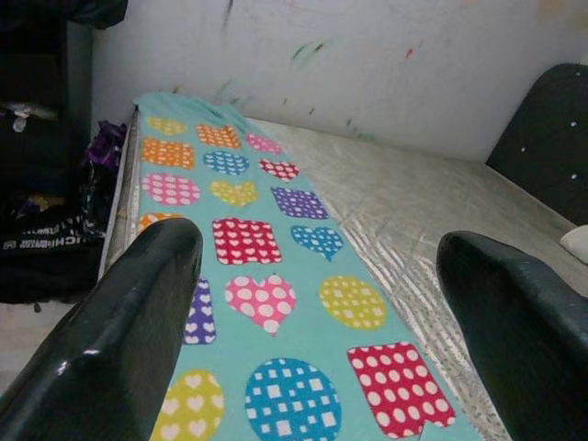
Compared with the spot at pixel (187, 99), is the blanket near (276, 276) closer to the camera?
yes
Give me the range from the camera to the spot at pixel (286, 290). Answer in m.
0.65 m
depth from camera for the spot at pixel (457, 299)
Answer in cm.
9 cm
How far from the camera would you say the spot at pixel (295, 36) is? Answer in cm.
130 cm
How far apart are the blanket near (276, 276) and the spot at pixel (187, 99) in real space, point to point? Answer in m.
0.82 m
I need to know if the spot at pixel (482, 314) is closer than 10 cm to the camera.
yes
